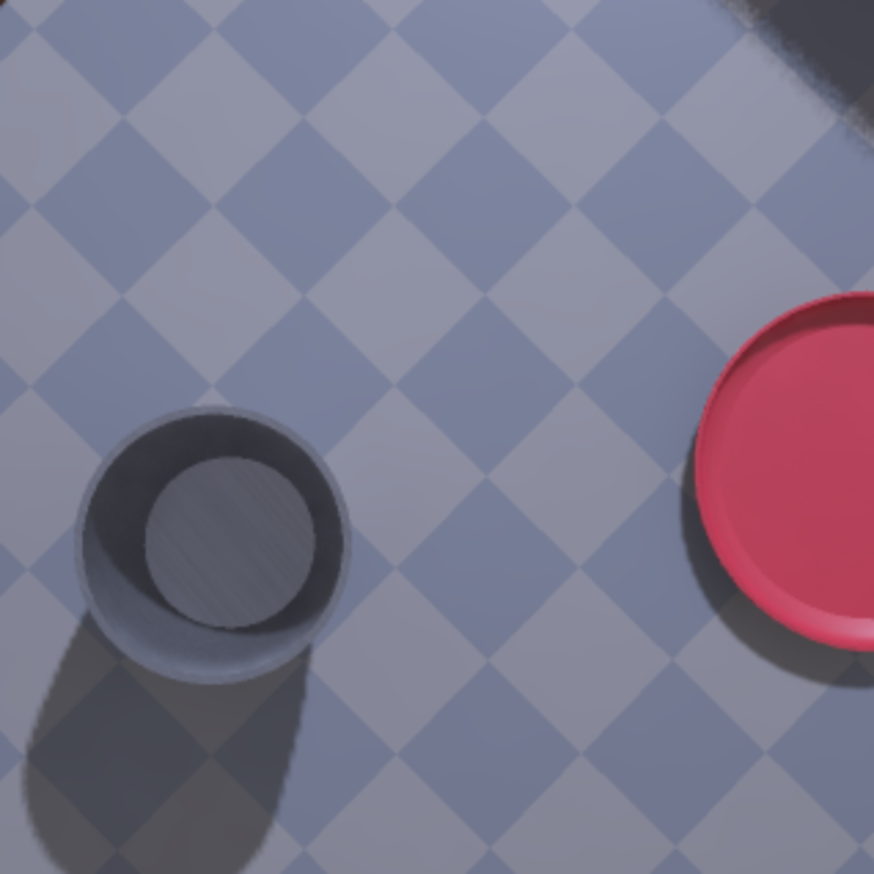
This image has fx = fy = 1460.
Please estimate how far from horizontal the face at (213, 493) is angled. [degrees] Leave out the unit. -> 0
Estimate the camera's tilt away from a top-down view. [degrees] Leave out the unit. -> 5
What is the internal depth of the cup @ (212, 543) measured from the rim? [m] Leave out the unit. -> 0.07
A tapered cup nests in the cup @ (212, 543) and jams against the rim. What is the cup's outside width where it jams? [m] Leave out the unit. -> 0.09
